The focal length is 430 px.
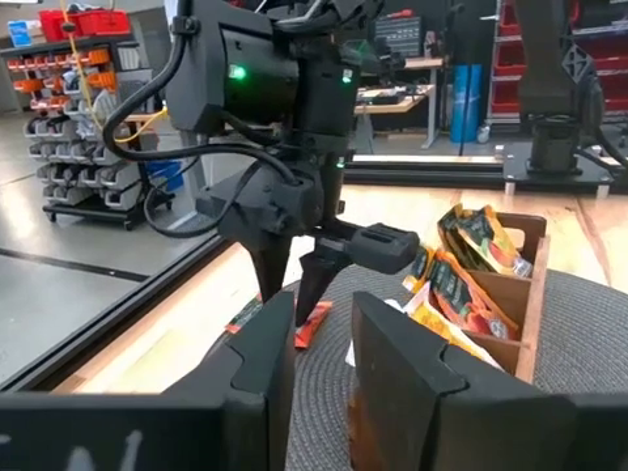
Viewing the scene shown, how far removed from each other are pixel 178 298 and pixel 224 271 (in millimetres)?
63

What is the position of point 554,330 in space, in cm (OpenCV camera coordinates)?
(18.0, 7.2, 33.0)

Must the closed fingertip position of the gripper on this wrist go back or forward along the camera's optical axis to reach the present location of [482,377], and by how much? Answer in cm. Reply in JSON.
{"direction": "back", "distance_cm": 4.6}

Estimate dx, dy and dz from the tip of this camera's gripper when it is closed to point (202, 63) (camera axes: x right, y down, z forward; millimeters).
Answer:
(-66, -117, 125)

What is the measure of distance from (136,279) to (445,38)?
10.900 ft

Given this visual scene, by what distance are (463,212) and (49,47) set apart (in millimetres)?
2915

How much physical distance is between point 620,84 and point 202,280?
13.183 ft

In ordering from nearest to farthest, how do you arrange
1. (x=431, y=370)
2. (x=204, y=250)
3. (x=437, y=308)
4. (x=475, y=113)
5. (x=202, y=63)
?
(x=431, y=370)
(x=202, y=63)
(x=437, y=308)
(x=204, y=250)
(x=475, y=113)

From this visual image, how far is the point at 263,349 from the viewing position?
7.3cm

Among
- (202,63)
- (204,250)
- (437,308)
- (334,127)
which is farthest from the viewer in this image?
(204,250)

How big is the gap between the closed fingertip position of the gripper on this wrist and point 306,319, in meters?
0.25

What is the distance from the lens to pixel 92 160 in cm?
266.5

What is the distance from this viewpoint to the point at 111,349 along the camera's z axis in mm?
344

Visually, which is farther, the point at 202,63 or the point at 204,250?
the point at 204,250

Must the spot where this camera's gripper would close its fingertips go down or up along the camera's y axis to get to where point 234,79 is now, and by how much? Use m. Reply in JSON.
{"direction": "up", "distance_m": 0.111}

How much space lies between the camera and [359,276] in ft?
1.39

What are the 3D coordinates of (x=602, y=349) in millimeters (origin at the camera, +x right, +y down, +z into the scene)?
(201, 80, 307)

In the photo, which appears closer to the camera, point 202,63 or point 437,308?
point 202,63

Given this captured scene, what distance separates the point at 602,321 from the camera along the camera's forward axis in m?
0.34

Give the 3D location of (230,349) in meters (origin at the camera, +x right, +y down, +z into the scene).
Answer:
(-0.015, 0.020, 0.073)

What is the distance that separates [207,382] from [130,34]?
3091 mm

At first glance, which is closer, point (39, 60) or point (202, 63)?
point (202, 63)

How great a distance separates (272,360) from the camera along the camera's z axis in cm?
6.9

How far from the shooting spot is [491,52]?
3746 mm

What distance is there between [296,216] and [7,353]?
1961mm

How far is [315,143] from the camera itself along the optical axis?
291mm

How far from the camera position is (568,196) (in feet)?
1.89
